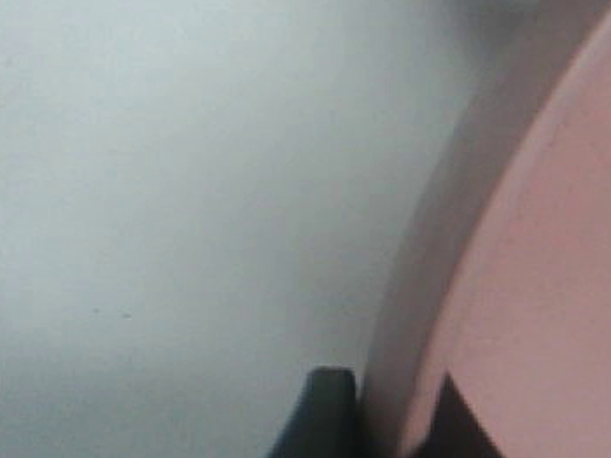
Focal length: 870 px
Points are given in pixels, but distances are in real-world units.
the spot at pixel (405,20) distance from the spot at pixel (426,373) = 15.5 cm
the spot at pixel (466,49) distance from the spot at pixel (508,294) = 13.9 cm
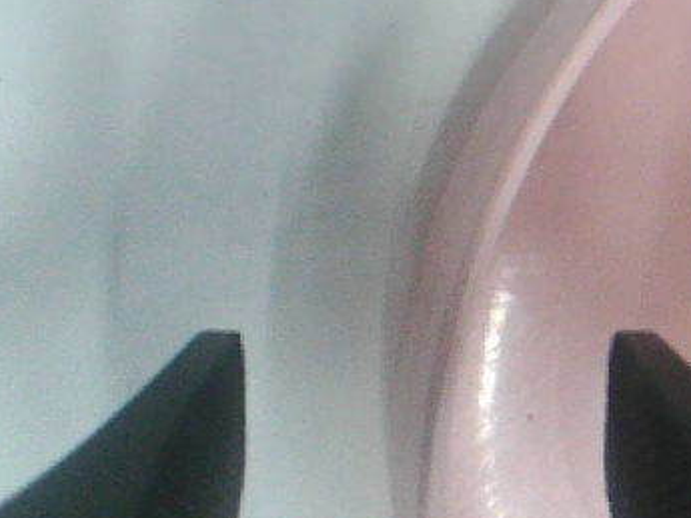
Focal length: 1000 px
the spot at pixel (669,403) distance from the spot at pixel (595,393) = 9.5 cm
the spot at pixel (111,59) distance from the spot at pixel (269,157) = 2.8 cm
